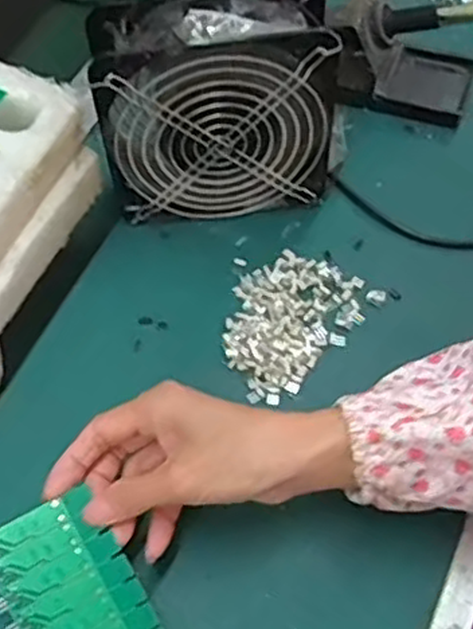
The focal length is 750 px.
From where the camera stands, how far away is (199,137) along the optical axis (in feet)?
1.596

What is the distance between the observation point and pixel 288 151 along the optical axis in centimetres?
50.9

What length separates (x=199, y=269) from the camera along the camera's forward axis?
0.533m

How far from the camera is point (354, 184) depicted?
1.867 feet

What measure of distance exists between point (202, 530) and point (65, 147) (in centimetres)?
24.3

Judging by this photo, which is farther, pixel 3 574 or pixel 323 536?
pixel 323 536

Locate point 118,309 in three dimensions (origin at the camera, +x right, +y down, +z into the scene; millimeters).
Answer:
(-80, -3, 510)

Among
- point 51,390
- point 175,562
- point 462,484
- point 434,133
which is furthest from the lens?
point 434,133

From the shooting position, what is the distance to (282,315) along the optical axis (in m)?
0.504

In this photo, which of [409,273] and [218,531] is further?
[409,273]

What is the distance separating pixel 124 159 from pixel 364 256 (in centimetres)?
18.0

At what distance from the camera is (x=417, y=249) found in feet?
1.762

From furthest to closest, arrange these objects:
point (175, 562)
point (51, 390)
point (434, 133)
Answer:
1. point (434, 133)
2. point (51, 390)
3. point (175, 562)

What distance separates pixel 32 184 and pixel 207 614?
261mm

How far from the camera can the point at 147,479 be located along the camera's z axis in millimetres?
376

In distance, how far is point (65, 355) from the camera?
0.491m

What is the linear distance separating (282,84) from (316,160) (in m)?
0.077

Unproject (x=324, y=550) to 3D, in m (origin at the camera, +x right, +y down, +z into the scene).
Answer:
(0.050, 0.135, 0.423)

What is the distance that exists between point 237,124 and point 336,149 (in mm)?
84

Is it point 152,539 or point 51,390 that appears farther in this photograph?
point 51,390

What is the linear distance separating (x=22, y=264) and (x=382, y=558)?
0.879 feet

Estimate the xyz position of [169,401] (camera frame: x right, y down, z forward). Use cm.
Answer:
(-3.4, 4.5, 38.5)

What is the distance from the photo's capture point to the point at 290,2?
46.7 centimetres
